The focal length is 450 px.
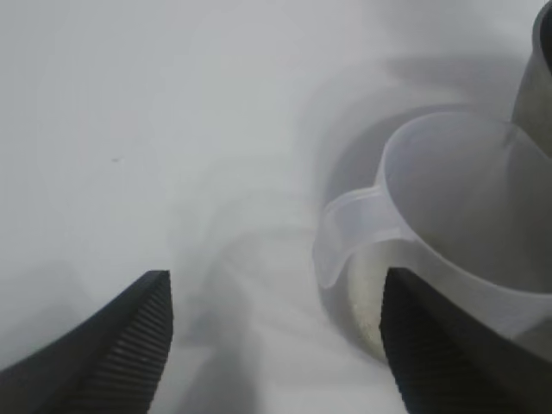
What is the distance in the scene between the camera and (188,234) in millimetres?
210

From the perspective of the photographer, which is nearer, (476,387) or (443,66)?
(476,387)

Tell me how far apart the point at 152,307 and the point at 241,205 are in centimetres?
12.1

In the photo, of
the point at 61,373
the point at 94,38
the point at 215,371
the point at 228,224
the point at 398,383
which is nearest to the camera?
the point at 61,373

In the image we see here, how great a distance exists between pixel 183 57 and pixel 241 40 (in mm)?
47

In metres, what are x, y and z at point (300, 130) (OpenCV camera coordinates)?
(0.011, -0.039, 0.266)

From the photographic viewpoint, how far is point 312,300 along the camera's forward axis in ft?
0.625

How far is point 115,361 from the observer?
85 mm

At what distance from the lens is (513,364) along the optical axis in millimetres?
76

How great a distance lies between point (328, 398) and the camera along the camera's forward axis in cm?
16.5

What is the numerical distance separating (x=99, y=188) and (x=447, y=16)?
1.011 ft

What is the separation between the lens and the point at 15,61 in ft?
0.954

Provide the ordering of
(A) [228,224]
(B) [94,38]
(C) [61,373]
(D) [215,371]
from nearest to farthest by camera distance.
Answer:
1. (C) [61,373]
2. (D) [215,371]
3. (A) [228,224]
4. (B) [94,38]

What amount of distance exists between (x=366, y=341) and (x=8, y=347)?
13.8 centimetres

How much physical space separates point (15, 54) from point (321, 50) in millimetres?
207

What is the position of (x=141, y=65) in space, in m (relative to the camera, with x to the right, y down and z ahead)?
(-0.094, -0.087, 0.299)

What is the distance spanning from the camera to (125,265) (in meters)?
0.197

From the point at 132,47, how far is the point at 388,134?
0.610 ft

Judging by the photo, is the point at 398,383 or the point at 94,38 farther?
the point at 94,38

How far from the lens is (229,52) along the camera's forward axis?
316mm

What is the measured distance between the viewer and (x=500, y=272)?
188 millimetres

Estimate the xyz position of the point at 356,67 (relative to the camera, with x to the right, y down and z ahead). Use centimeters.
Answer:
(5.3, -9.0, 31.4)

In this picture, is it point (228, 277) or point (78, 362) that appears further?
point (228, 277)
